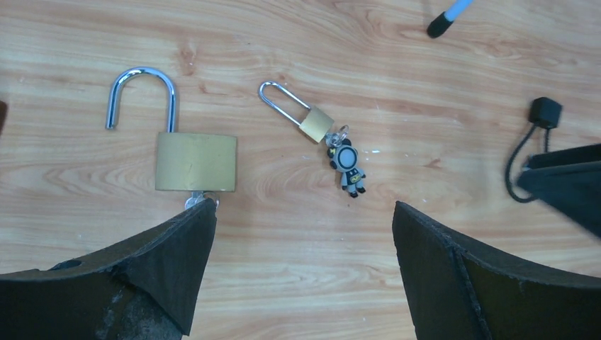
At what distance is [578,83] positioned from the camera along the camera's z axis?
1.418ft

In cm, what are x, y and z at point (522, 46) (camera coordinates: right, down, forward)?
(29.4, -17.2, 41.1)

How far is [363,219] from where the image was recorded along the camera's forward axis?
0.318 m

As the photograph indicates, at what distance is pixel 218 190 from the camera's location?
0.271m

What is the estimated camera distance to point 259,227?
0.949ft

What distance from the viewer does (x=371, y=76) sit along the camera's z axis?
34.1cm

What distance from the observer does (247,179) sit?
0.291 m

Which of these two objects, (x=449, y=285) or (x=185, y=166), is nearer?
(x=449, y=285)

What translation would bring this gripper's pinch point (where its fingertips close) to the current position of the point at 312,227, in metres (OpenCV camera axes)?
(0.008, 0.037, 0.154)

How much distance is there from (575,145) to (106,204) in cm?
56.7

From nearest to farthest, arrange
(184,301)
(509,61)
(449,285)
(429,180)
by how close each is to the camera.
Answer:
1. (449,285)
2. (184,301)
3. (429,180)
4. (509,61)

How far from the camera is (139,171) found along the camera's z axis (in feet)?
0.874

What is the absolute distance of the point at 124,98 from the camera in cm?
27.0

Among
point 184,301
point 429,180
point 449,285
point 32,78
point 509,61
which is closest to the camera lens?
point 449,285

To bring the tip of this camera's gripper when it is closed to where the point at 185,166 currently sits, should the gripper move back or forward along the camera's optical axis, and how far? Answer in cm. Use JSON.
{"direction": "forward", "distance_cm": 11.2}

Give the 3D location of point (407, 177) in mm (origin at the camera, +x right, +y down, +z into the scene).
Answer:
(112, 5, 338)

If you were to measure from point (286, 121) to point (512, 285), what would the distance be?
0.863 feet

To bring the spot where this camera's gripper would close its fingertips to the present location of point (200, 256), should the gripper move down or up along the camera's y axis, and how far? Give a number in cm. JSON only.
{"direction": "down", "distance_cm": 1.8}

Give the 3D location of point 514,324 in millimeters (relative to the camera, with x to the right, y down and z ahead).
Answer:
(44, 32, 63)

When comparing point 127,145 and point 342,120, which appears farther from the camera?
point 342,120

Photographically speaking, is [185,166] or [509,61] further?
[509,61]

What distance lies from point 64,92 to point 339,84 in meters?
0.252

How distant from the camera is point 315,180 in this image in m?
0.309

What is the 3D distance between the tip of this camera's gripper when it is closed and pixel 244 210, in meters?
0.150

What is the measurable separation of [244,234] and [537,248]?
0.360 meters

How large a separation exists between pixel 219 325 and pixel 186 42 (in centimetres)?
26.3

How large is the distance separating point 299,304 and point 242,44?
260 mm
